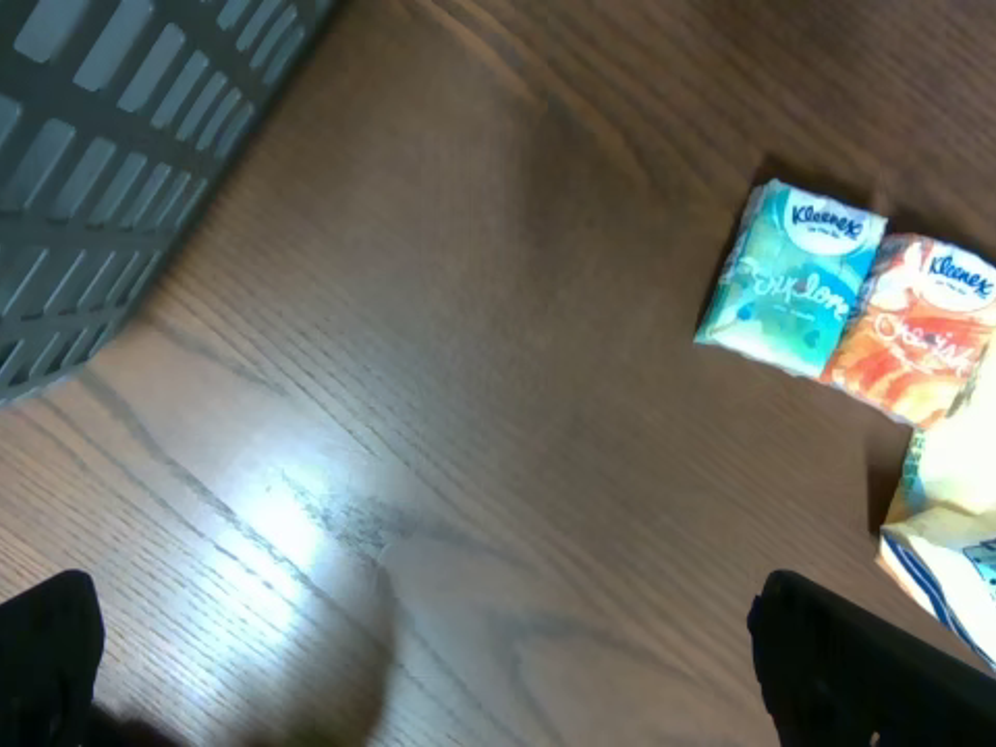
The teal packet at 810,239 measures 0.055 m across.
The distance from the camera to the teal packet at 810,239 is 0.281 m.
